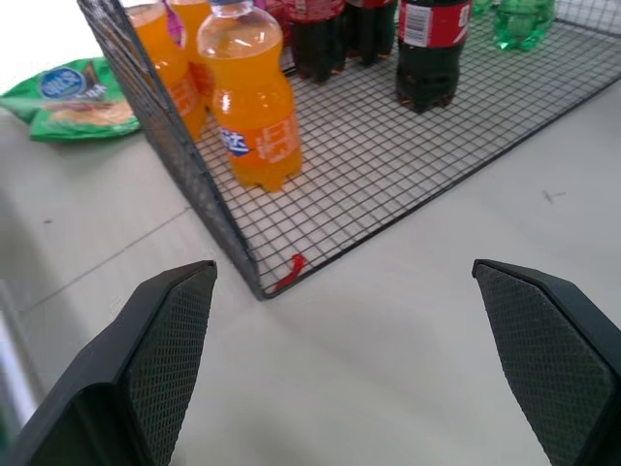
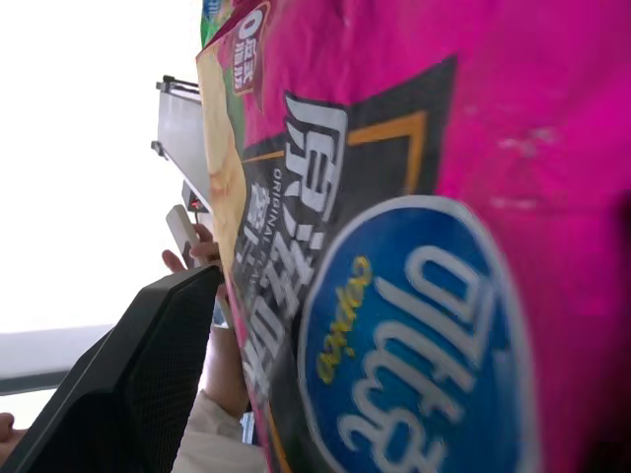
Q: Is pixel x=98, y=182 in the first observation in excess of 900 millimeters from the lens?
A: no
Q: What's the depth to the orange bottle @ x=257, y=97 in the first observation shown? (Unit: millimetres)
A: Around 264 millimeters.
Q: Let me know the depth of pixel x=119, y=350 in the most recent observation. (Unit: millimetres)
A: Close to 64 millimeters.
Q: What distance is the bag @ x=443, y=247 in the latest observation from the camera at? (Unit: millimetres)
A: The bag @ x=443, y=247 in the latest observation sits about 60 millimeters away.
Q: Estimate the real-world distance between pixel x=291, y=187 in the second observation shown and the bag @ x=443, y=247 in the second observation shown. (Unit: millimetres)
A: Around 46 millimeters.
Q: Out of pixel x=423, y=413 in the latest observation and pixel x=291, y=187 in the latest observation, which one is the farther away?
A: Pixel x=291, y=187 in the latest observation, I'd say.
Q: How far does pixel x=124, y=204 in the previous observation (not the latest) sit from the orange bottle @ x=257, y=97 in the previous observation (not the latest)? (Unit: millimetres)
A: Looks like 167 millimeters.
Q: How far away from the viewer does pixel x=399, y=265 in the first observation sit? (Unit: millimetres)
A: Around 259 millimeters.
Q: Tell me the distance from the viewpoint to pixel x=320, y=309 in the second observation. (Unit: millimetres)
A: Somewhere near 81 millimeters.
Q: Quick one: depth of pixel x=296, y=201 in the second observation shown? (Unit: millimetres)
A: It's roughly 93 millimeters from the lens.
